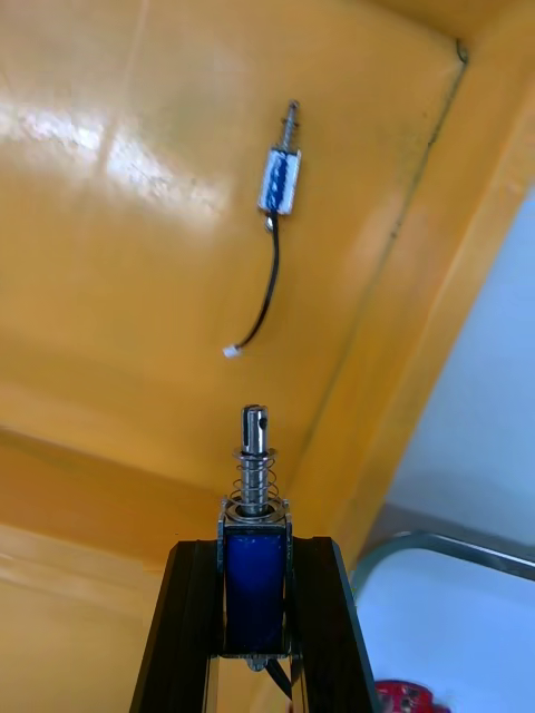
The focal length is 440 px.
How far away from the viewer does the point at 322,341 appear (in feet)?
0.79

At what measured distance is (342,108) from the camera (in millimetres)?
215

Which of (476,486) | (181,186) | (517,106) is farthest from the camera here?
(476,486)

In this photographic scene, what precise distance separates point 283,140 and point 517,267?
14.4 centimetres

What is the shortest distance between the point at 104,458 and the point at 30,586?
0.07 m

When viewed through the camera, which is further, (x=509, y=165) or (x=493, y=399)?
(x=493, y=399)

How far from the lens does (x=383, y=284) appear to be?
0.748 ft

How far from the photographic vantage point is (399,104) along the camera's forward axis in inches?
8.50

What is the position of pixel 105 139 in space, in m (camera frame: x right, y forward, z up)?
(-0.074, 0.213, 0.101)

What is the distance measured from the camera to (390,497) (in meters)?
0.27

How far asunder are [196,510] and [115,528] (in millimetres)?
48

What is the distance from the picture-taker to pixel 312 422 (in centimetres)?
25.3

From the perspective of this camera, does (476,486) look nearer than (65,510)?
No

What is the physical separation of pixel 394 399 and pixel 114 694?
0.28 m

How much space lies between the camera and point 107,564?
194mm

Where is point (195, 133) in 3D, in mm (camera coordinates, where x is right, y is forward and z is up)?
(-30, 214, 105)

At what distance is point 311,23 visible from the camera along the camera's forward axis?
20.6 cm

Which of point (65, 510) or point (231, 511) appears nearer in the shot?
point (231, 511)

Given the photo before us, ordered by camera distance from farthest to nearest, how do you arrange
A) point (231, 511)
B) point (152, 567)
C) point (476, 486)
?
point (476, 486) > point (152, 567) > point (231, 511)

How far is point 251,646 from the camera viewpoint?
9.1 cm

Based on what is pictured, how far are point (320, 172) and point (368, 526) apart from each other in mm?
172

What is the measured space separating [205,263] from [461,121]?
0.455ft

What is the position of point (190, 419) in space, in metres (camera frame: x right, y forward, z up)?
(-0.038, 0.249, -0.042)
